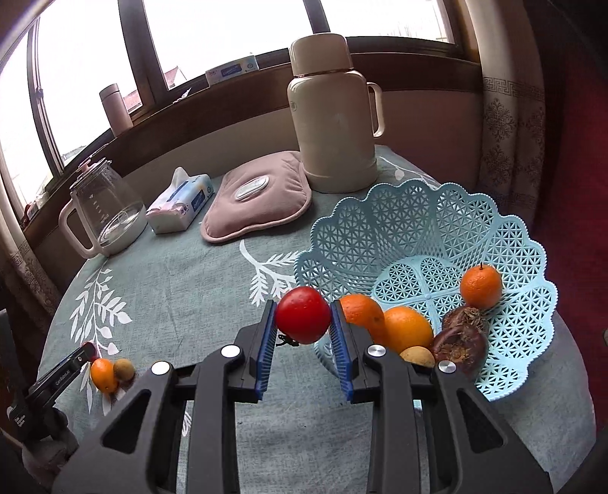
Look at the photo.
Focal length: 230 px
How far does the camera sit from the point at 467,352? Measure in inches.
Roughly 4.1 inches.
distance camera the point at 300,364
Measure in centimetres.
Roughly 16.7 centimetres.
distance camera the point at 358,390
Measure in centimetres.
Around 6.2 centimetres.
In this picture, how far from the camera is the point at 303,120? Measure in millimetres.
293 millimetres from the camera.
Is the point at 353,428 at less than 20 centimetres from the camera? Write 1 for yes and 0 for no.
1
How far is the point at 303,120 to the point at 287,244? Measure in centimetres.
The distance is about 17.8 centimetres.
